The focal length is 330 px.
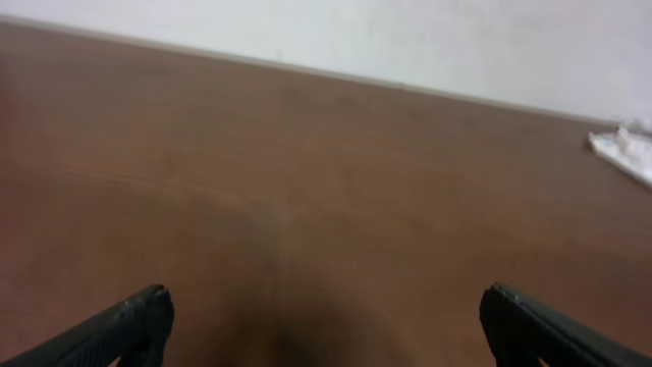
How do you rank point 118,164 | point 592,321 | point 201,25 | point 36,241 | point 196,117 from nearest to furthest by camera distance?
point 36,241, point 592,321, point 118,164, point 196,117, point 201,25

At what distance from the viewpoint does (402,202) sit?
1.180ft

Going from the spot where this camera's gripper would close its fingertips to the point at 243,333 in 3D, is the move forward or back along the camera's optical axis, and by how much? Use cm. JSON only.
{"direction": "forward", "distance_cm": 13.2}

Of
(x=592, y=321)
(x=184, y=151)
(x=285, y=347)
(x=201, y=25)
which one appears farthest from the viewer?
(x=201, y=25)

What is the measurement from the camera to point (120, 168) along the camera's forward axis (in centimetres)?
32.5

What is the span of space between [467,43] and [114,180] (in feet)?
1.78

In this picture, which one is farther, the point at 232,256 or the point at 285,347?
the point at 232,256

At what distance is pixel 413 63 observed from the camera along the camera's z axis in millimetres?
569

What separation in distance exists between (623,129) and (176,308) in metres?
0.78

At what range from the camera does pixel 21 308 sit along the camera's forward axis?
0.704ft

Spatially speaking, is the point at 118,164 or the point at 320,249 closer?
the point at 320,249

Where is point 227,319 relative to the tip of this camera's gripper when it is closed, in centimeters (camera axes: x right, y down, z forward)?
(-7.0, 6.2, 13.7)

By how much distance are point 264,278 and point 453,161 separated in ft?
0.99

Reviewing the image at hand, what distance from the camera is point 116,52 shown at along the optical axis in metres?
0.51

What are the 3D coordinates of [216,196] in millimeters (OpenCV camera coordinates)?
(-108, 11, 319)

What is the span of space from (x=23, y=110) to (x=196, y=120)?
0.601 feet

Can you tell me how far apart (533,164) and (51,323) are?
55.1cm

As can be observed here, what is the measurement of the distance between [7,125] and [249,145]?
9.74 inches

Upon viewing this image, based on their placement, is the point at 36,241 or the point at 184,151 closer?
the point at 36,241

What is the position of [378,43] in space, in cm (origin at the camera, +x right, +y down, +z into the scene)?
(8.3, -23.5, 54.9)

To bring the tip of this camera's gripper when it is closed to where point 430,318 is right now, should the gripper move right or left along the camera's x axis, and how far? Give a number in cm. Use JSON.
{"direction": "right", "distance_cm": 8.1}

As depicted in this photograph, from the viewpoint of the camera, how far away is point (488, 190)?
15.96 inches

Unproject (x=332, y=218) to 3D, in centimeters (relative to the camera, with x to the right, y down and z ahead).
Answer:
(0.4, 3.3, 32.4)

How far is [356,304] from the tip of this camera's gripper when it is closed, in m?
0.18

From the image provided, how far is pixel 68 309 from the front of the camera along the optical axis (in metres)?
0.22

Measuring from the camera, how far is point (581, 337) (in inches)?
2.52

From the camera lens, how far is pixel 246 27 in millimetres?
537
